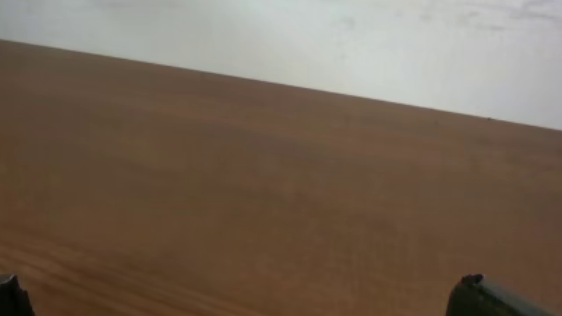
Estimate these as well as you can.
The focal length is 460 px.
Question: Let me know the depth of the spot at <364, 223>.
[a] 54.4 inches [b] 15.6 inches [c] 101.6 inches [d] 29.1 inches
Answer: b

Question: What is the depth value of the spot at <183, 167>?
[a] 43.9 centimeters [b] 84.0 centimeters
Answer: a

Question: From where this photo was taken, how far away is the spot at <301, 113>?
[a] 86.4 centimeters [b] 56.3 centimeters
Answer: b

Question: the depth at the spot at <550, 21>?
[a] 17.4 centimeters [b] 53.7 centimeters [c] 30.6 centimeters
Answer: b

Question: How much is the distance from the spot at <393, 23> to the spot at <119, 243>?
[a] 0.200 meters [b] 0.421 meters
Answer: b

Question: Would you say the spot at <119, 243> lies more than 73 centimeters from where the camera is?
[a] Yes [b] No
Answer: b

